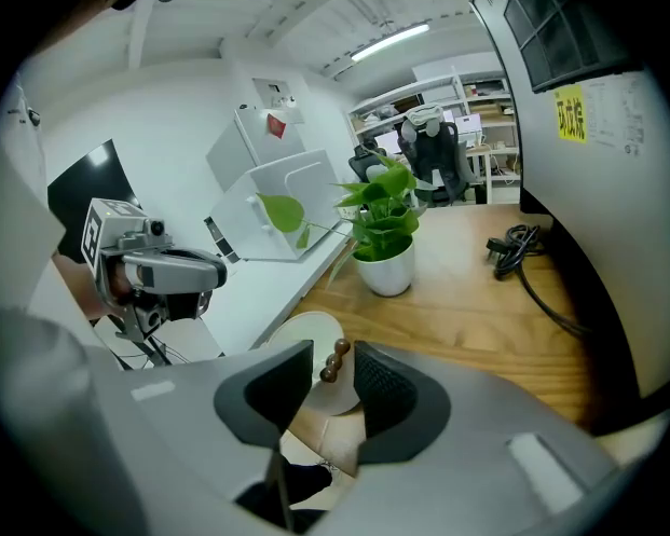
Query: i need the depth for the spot at pixel (338, 325)
Result: 14.2 centimetres
Query: I want to know how far the spot at pixel (226, 318) is from the container seen at (299, 333). It may not be in the frame, in which case answer "n/a".
Result: 31.9 centimetres
Query: How much distance separates the camera from the spot at pixel (347, 306)?
Result: 28.3 centimetres
